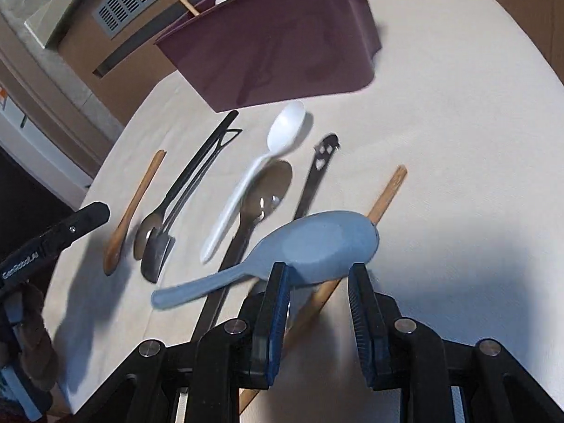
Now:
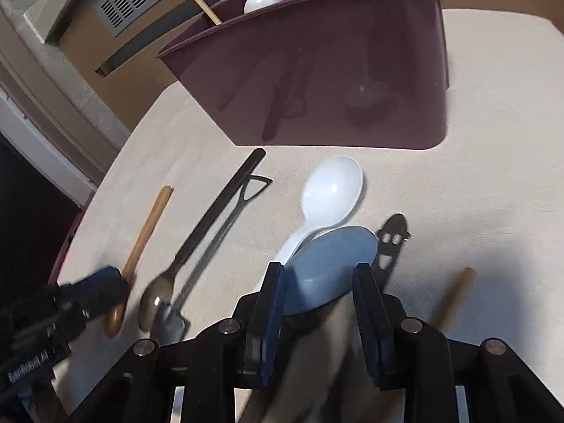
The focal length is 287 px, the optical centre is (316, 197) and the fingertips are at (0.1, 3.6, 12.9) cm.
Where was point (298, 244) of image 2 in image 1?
[259, 165]
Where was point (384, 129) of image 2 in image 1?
[324, 82]
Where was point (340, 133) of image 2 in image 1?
[294, 91]
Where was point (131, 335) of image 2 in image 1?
[125, 266]
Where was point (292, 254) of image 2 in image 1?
[253, 171]
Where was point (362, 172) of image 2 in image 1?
[305, 109]
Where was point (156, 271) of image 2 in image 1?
[149, 210]
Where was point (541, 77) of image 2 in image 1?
[465, 33]
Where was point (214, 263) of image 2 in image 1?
[196, 191]
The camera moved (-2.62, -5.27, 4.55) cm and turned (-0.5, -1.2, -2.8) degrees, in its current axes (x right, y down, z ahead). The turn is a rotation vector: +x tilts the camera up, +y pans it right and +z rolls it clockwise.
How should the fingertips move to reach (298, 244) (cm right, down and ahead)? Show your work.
Same point in image 1: (259, 165)
Lens distortion: small
Without the rotation = (259, 165) rotated by (0.5, 1.2, 2.8) degrees = (267, 160)
Shift in y = 160 - 244 = -84 px
Pixels from centre = 160 - 197 = -37 px
Depth = (focal length × move down - pixels from centre × move ahead) / shift = (287 × (-5.27) - (-37) × 4.55) / (-84) = (-1512.49 - (-168.35)) / (-84) = -1344.14 / (-84) = 16.0 cm
Right of the camera = (x - centre x) × depth / focal length = (298 - 316) × 16.0 / 287 = -1.0 cm
Down from the camera = (y - centre y) × depth / focal length = (244 - 197) × 16.0 / 287 = 2.6 cm
From the fingertips = (right, down, depth) - fingertips = (-1.0, 2.6, 16.0) - (0.1, 3.6, 12.9) = (-1.1, -1.0, 3.1) cm
If I closed now, would that point be between the fingertips? no
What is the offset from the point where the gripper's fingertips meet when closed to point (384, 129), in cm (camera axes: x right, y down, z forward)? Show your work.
Same point in image 1: (324, 82)
Lens distortion: too large to triangulate
Depth ≈ 16.0 cm
Right of the camera ≈ 3.9 cm
Down from the camera ≈ -4.0 cm
From the fingertips = (right, down, depth) - fingertips = (3.9, -4.0, 16.0) - (0.1, 3.6, 12.9) = (3.8, -7.6, 3.1) cm
If I closed now, would that point be between the fingertips? no
